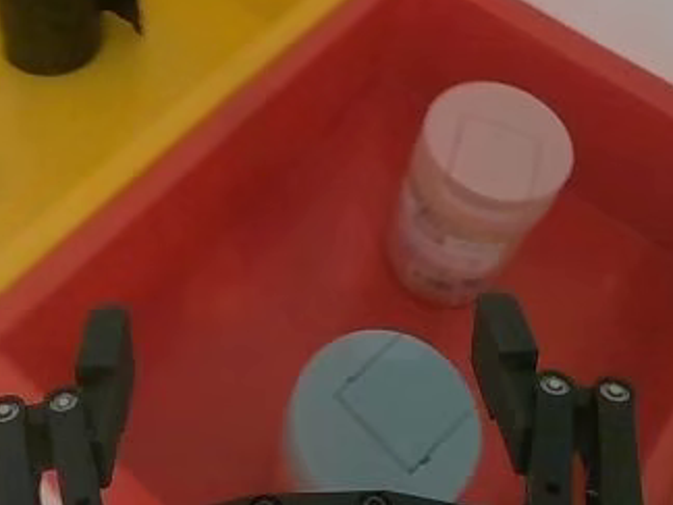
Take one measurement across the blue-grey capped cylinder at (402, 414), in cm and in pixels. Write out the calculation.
True span ≈ 4.8 cm
Endpoints: (289, 405), (478, 420)
Span in the image = sqrt((478 - 289)^2 + (420 - 405)^2) = 190 px
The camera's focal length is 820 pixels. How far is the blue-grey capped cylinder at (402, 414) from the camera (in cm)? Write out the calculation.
Distance from the camera = focal length * true span / span in the image = 820 * 4.8 / 190 = 20.7 cm
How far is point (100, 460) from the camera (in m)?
0.135
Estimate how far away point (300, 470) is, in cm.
20.3
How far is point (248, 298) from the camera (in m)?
0.314
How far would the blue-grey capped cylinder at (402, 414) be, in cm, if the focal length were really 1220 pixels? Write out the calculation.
Distance from the camera = focal length * true span / span in the image = 1220 * 4.8 / 190 = 30.8 cm
